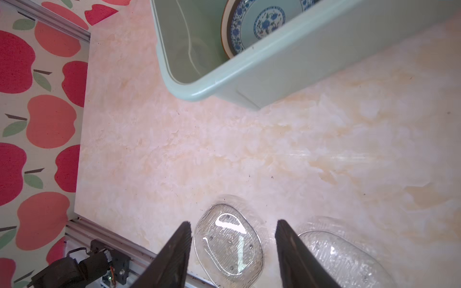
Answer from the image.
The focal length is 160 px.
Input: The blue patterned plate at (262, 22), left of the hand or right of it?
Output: right
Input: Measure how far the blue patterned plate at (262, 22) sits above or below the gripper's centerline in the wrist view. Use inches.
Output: up: 5.1
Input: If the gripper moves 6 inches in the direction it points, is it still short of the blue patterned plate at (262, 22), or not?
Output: yes
